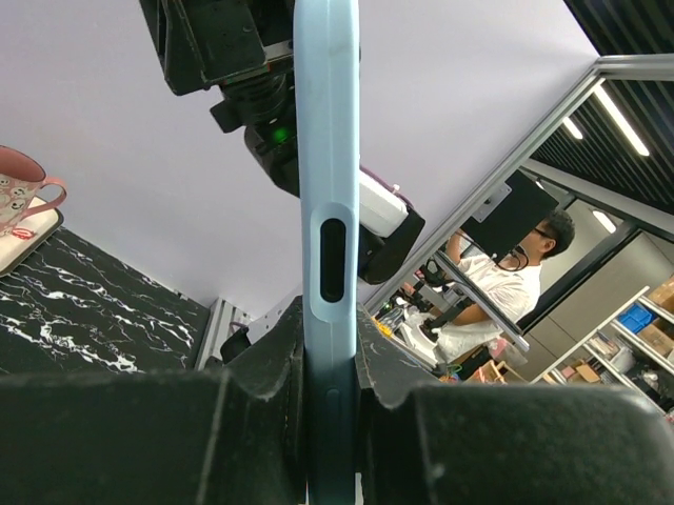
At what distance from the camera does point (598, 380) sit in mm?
3562

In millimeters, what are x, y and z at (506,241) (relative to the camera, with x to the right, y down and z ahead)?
(427, -38, 1045)

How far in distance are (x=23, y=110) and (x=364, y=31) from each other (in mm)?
645

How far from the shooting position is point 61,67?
72.7 centimetres

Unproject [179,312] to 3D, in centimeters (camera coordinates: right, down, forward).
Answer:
(-32.0, 11.4, 82.3)

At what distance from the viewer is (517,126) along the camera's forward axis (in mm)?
878

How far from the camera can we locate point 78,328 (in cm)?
62.3

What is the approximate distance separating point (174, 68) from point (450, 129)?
0.729m

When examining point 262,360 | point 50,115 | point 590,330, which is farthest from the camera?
point 590,330

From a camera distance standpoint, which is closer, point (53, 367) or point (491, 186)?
point (53, 367)

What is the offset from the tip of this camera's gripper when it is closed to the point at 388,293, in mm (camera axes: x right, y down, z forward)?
(122, 69, 845)

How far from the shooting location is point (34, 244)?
677 mm

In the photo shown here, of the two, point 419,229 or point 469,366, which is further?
point 469,366

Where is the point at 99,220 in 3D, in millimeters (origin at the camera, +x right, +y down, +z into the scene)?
(-501, -76, 854)

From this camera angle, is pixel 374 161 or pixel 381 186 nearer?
pixel 381 186

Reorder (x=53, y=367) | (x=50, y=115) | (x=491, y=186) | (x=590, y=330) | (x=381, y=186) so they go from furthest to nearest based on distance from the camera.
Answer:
(x=590, y=330)
(x=491, y=186)
(x=50, y=115)
(x=53, y=367)
(x=381, y=186)

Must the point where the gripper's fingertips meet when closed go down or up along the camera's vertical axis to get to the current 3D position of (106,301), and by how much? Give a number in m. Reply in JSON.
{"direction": "down", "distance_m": 0.059}

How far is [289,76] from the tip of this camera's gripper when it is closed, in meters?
0.273

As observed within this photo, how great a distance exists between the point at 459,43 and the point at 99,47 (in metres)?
0.664

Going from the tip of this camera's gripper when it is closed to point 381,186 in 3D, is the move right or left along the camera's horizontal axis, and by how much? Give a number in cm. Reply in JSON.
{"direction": "right", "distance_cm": 5.6}

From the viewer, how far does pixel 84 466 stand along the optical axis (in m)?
0.030

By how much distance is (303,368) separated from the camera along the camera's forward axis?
9.6 cm

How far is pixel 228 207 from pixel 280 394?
852mm

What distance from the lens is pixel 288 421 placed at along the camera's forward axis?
7.5 centimetres

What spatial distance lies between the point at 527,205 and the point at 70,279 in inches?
39.07

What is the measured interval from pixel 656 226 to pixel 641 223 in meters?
0.154

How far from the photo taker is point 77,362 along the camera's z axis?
577mm
